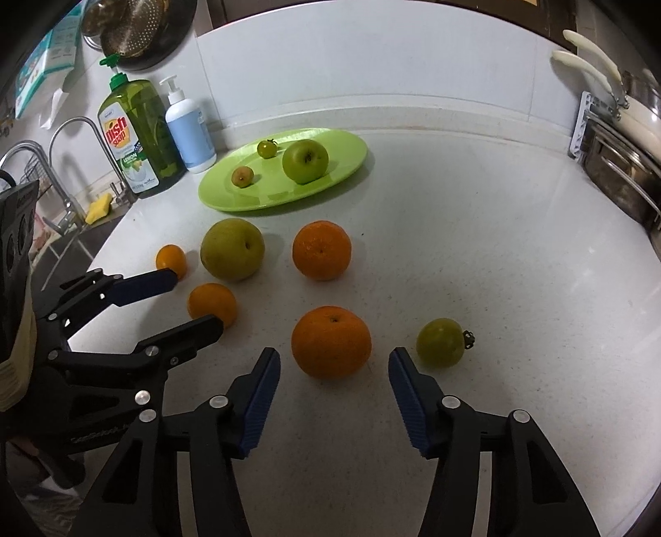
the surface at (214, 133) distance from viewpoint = 38cm.
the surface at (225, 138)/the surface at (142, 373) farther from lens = The surface at (225, 138).
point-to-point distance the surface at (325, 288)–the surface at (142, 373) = 13cm.
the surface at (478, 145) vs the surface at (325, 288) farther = The surface at (478, 145).
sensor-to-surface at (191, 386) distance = 15cm.
